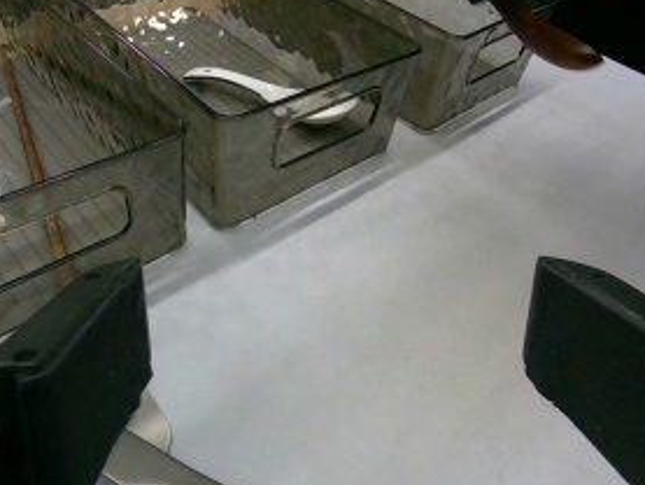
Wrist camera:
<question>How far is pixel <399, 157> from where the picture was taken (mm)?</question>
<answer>roughly 364 mm</answer>
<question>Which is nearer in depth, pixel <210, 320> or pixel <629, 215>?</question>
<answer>pixel <210, 320></answer>
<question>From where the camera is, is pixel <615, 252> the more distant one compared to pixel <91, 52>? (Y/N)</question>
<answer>Y</answer>
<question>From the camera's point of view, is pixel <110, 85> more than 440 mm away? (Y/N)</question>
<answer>N</answer>
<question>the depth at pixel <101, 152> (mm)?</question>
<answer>roughly 313 mm</answer>
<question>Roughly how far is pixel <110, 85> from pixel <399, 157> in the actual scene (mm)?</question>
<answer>roughly 196 mm</answer>
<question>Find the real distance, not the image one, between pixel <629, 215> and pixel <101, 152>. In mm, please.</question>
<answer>roughly 360 mm</answer>
